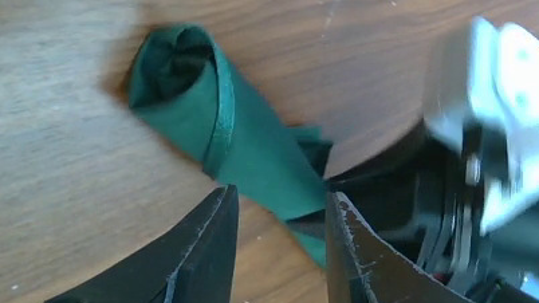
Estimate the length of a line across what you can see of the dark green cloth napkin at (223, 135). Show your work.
True size ≈ 4.6 cm
Opposite edges: (200, 162), (259, 94)
Apparent size = √((259 - 200)² + (162 - 94)²) = 90 px
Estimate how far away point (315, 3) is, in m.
0.30
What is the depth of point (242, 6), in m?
0.27
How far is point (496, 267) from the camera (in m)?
0.24
